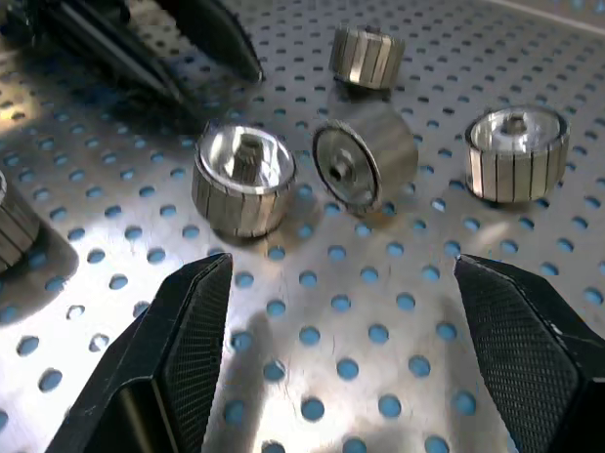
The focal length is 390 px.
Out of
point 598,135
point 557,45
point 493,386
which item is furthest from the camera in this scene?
point 557,45

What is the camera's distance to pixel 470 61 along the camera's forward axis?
0.225 meters

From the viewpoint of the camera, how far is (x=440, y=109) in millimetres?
193

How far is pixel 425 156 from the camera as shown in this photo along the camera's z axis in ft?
0.561

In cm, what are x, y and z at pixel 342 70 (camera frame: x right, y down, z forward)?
(2.0, -7.7, 19.1)

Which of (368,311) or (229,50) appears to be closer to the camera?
(368,311)

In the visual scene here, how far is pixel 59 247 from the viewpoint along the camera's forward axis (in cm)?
13.7

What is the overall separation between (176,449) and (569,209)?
0.161 metres

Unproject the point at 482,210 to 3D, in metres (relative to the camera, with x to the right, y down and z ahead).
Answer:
(0.071, -0.006, 0.152)

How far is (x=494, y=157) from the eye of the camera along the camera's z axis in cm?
14.0

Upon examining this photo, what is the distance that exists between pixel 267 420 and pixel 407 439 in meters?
0.037

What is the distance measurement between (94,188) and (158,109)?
0.181 feet

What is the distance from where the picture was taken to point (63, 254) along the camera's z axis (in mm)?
136

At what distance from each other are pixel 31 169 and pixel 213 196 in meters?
0.094

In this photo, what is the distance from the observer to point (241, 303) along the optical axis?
0.125 m

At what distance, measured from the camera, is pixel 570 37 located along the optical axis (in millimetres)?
246

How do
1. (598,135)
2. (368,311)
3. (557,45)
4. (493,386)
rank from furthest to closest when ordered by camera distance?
(557,45) → (598,135) → (368,311) → (493,386)

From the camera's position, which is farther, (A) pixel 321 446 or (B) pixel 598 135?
(B) pixel 598 135

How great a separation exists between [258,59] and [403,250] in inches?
5.03

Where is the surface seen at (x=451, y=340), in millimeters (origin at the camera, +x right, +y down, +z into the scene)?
(46, 35, 118)

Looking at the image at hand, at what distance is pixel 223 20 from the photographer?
18.9 centimetres

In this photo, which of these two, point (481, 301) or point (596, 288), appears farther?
point (596, 288)
